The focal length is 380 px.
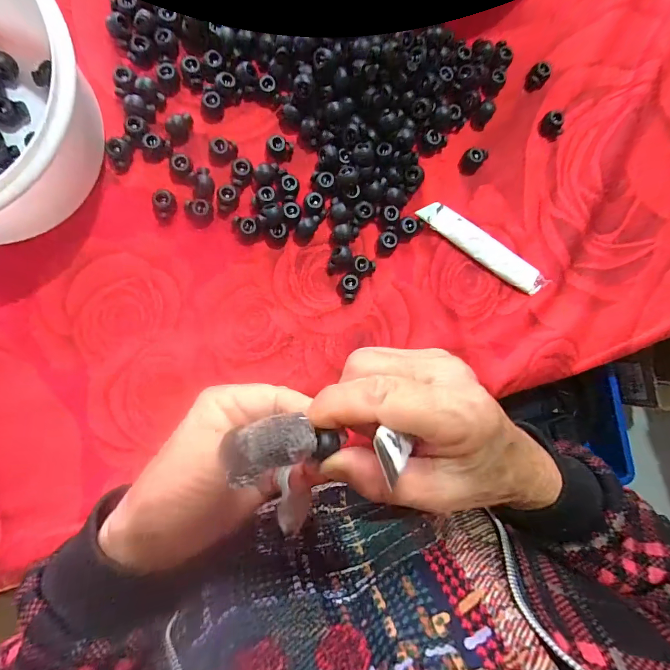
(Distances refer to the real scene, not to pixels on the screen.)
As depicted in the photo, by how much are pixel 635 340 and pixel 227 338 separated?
1.070 ft

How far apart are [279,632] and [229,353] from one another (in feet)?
0.544

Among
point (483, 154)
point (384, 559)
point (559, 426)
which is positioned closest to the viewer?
point (384, 559)

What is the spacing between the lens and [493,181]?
11.76 inches

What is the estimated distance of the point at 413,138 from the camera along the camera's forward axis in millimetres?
276

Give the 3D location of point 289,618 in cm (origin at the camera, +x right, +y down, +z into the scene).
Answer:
(-2.2, 13.7, 18.2)

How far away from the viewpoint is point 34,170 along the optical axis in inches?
7.57

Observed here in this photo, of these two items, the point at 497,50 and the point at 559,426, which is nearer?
the point at 497,50

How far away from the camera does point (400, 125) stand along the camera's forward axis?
0.891 feet

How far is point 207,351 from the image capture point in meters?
0.271

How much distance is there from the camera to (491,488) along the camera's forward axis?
171 millimetres

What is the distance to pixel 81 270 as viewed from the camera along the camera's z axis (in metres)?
0.260

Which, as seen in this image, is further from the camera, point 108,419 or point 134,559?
point 108,419

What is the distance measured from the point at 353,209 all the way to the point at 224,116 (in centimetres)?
11.6

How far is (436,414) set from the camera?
0.508ft

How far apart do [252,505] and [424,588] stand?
0.329 feet

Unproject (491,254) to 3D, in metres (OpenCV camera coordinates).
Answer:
(0.120, -0.061, 0.288)

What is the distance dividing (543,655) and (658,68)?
0.418 meters

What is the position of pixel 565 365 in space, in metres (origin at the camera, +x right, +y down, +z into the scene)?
(0.182, 0.024, 0.299)

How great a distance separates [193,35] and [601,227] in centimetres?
34.6

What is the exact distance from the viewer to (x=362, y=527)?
0.240 m

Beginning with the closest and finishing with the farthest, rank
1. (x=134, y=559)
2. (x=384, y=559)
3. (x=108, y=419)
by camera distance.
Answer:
(x=134, y=559), (x=384, y=559), (x=108, y=419)
